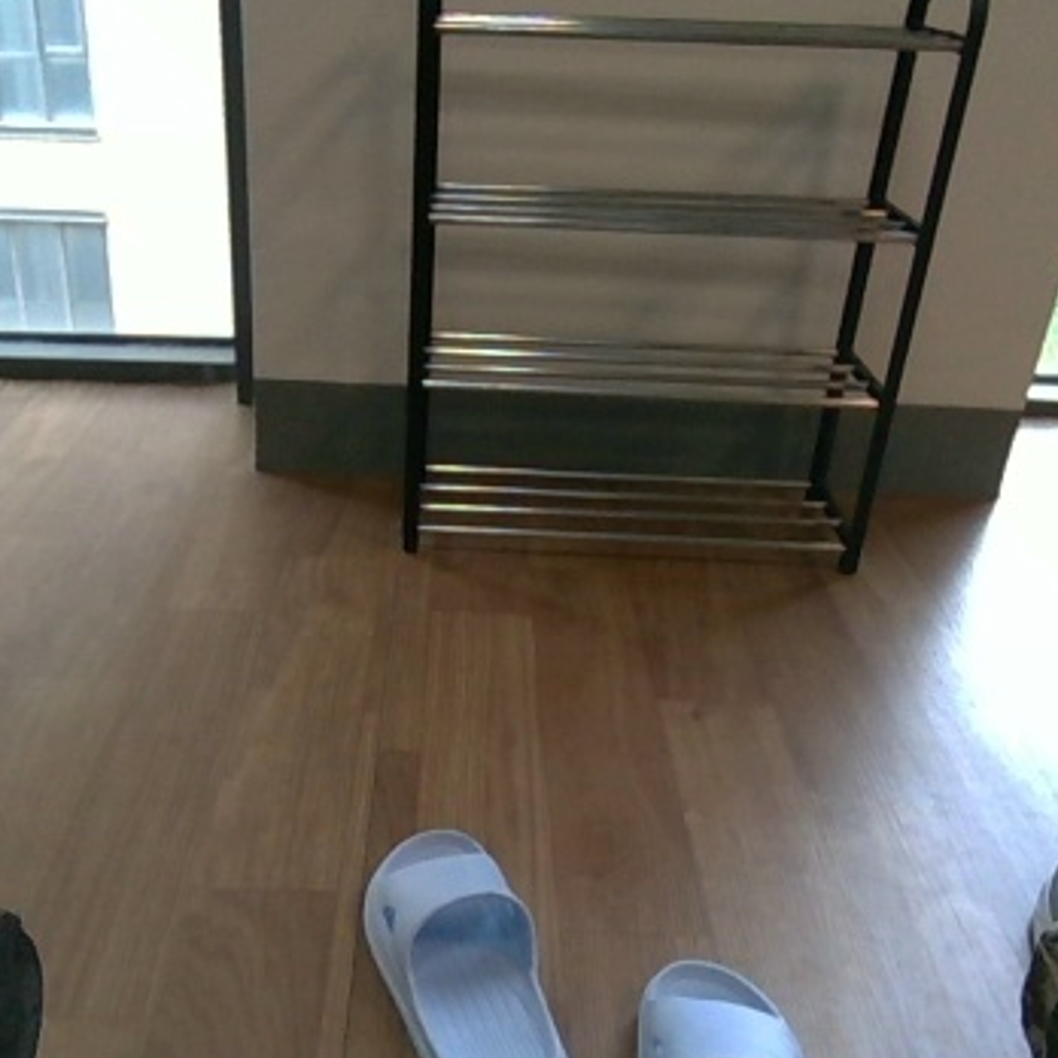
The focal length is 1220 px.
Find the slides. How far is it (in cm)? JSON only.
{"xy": [466, 980], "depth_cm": 76.1}
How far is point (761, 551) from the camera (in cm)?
135.2
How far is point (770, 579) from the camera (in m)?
1.293
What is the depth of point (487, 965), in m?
0.770
